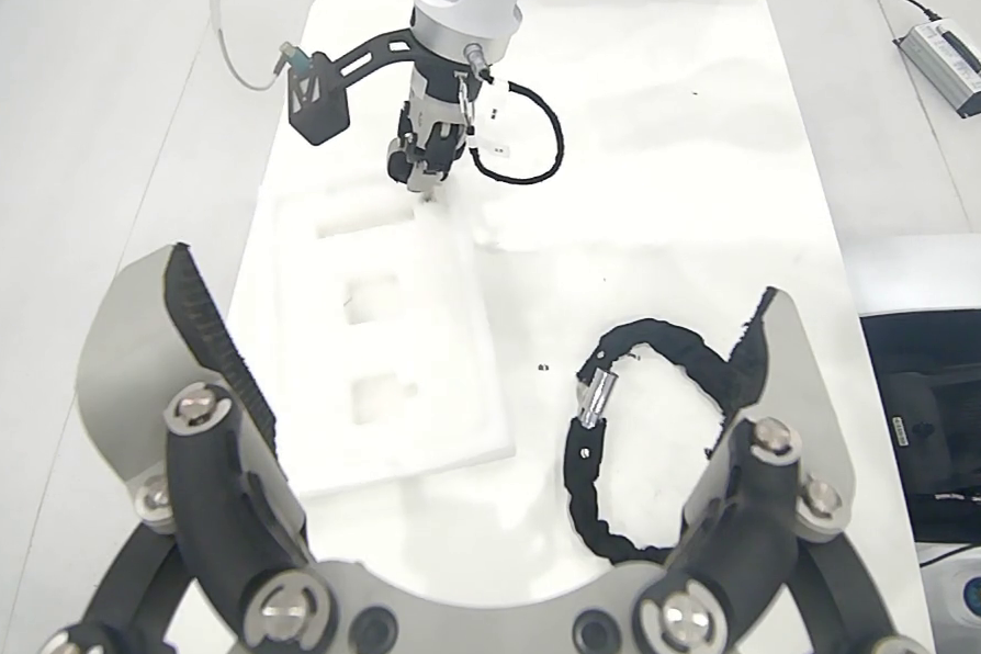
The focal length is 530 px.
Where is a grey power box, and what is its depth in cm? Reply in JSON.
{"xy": [965, 76], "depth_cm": 126.7}
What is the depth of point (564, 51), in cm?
64.1
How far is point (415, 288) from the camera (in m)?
0.477
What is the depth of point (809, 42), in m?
1.444
